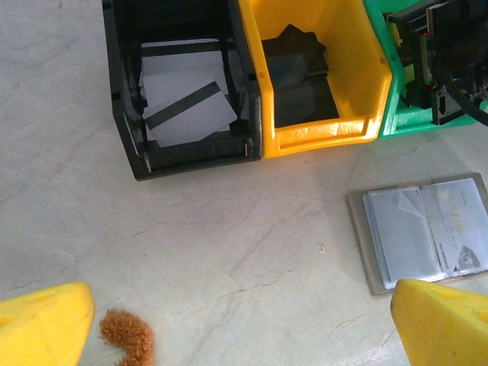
- How far must I translate sideways so my jaws align with the white credit card at column 454, row 207 in mm?
- right 227 mm
- What forward advance puts the fingertips level with the white credit card at column 454, row 207 in mm?
- 201 mm
